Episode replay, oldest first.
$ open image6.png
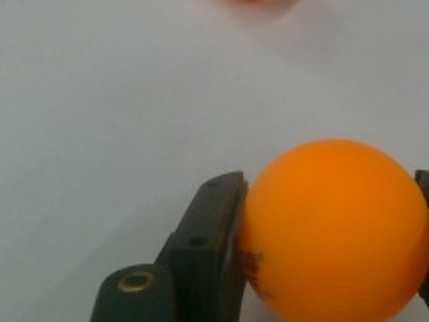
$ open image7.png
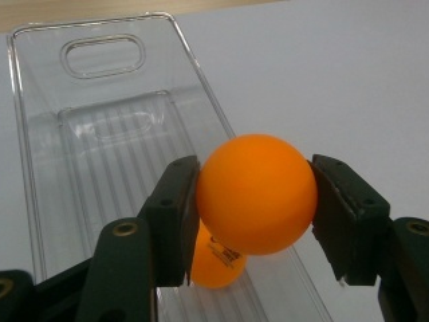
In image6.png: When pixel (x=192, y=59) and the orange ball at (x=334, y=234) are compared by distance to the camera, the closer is the orange ball at (x=334, y=234).
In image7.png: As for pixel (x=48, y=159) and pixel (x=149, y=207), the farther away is pixel (x=48, y=159).
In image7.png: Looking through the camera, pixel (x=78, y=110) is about 9.3 in away.
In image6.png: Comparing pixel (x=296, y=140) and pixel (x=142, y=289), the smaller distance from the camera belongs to pixel (x=142, y=289).
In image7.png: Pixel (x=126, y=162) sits 8.7 in from the camera.
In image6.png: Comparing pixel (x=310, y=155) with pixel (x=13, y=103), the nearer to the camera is pixel (x=310, y=155).
